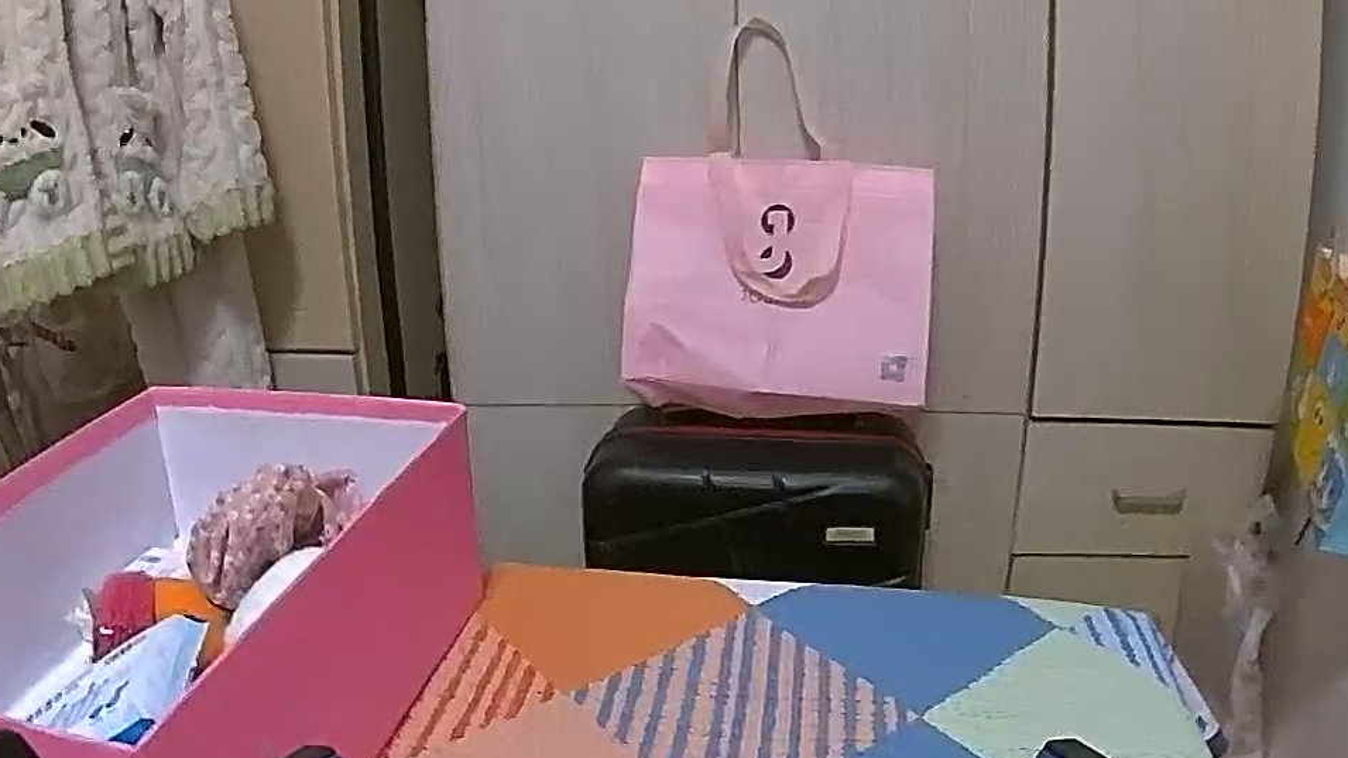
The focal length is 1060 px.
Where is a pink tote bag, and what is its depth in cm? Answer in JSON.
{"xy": [777, 291], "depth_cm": 106.4}
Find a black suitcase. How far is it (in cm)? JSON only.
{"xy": [683, 489], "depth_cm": 106.1}
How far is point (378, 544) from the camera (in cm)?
42.7
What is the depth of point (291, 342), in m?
1.391
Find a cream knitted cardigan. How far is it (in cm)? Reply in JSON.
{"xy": [48, 106], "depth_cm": 89.9}
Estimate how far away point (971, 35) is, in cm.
103.9
